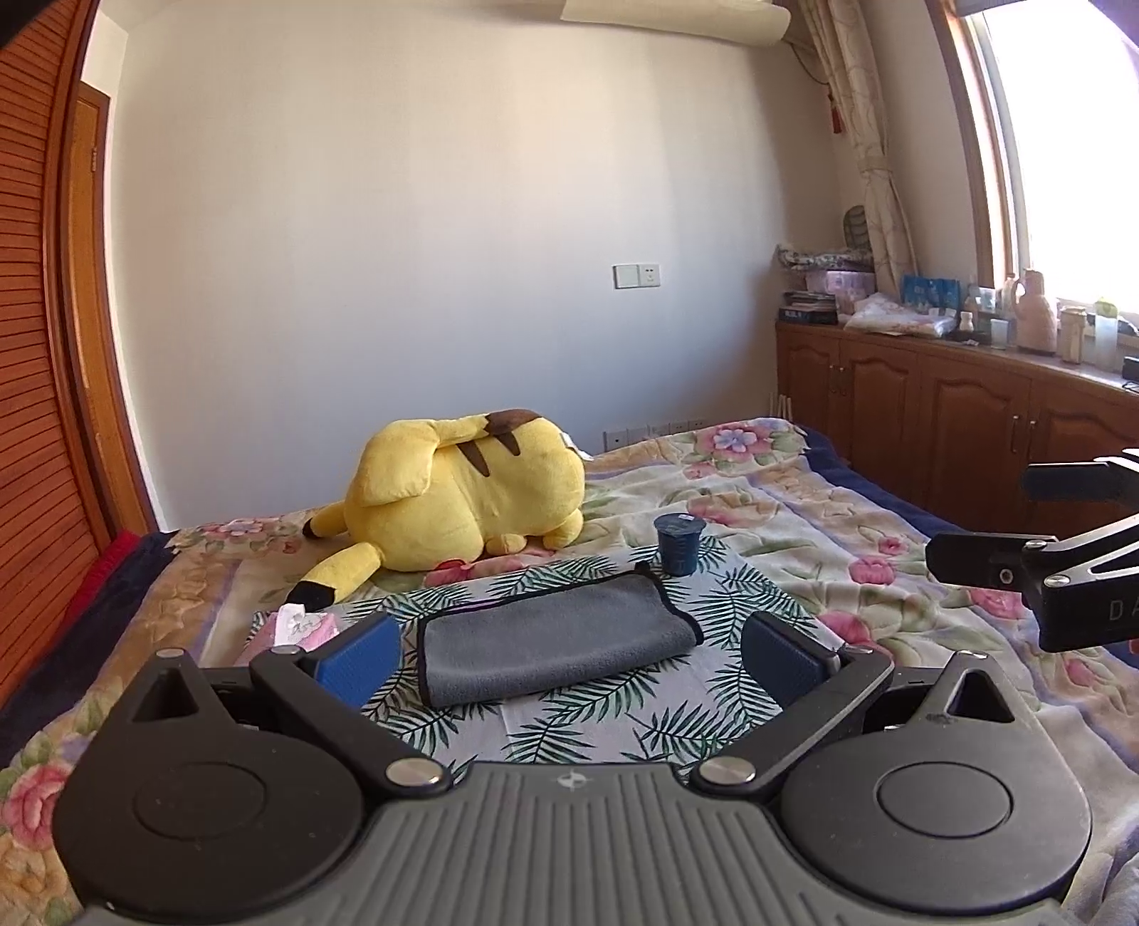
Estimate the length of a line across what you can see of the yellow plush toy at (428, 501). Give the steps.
Actual size ≈ 21.7 cm
Edges: (408, 420), (444, 561)
Size in the image = √((444 − 408)² + (561 − 420)²) = 146 px
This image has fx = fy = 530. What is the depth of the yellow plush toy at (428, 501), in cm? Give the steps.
Distance from the camera = focal length × actual size ÷ size in the image = 530 × 21.7 ÷ 146 = 78.8 cm
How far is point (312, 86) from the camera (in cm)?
121.4
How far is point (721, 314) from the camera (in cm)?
183.7
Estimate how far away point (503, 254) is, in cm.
159.8
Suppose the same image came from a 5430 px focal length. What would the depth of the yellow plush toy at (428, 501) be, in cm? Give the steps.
Distance from the camera = focal length × actual size ÷ size in the image = 5430 × 21.7 ÷ 146 = 807.1 cm
